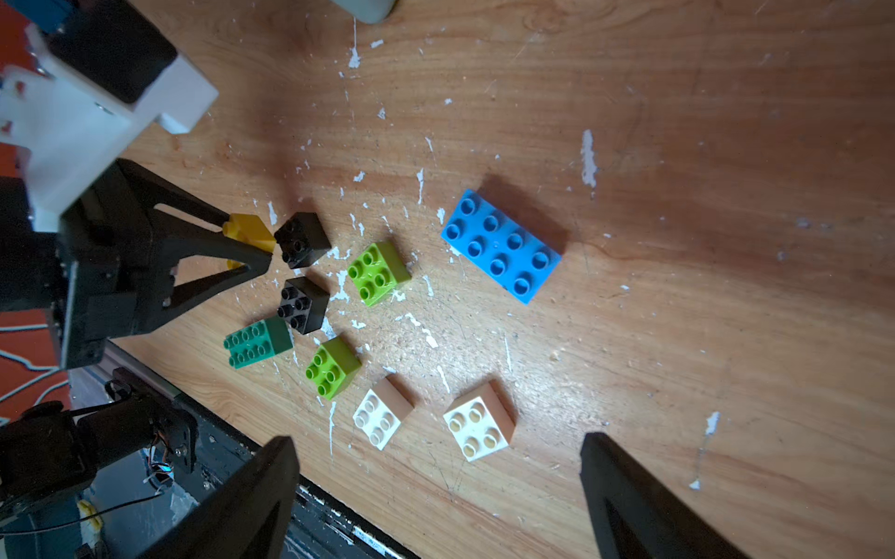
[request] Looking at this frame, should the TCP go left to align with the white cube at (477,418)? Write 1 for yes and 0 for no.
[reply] 0
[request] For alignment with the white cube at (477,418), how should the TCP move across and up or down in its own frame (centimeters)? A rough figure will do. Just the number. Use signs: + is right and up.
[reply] [2, -7]
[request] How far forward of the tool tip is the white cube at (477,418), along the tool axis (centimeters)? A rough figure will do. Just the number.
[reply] 7
